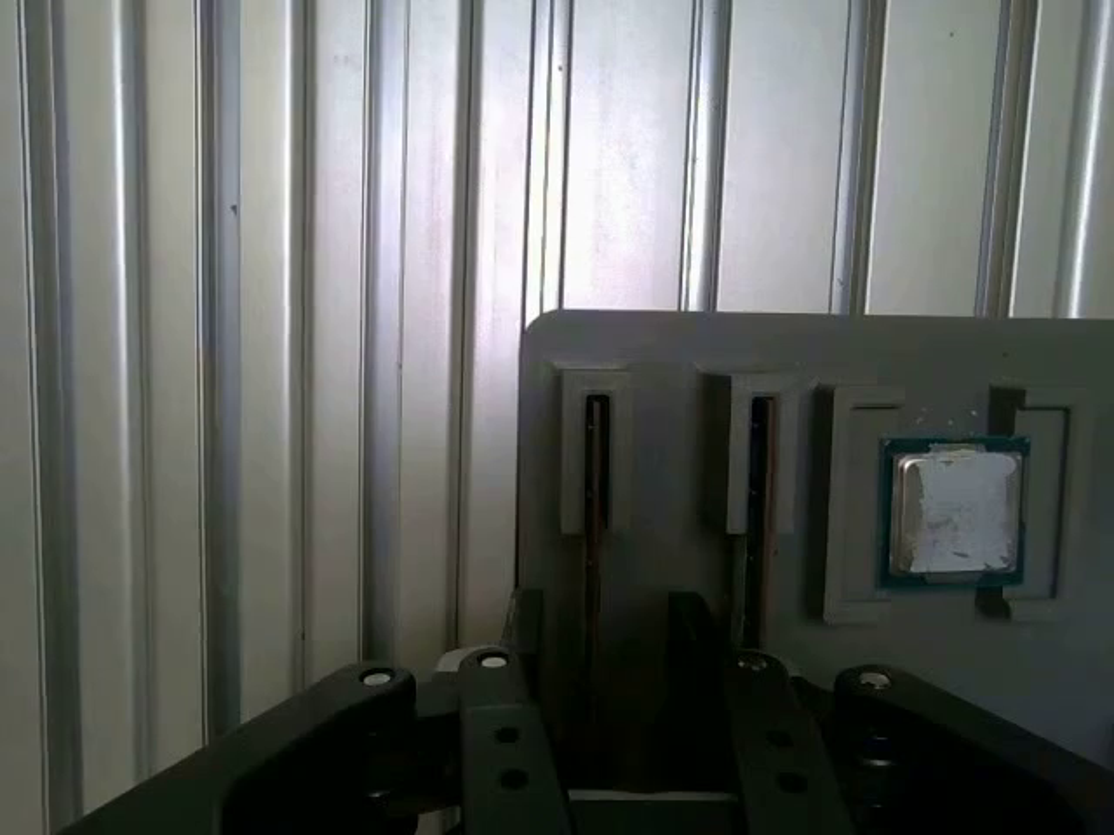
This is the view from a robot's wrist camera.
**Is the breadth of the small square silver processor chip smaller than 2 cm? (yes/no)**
no

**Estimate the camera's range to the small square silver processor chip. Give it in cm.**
16.2 cm

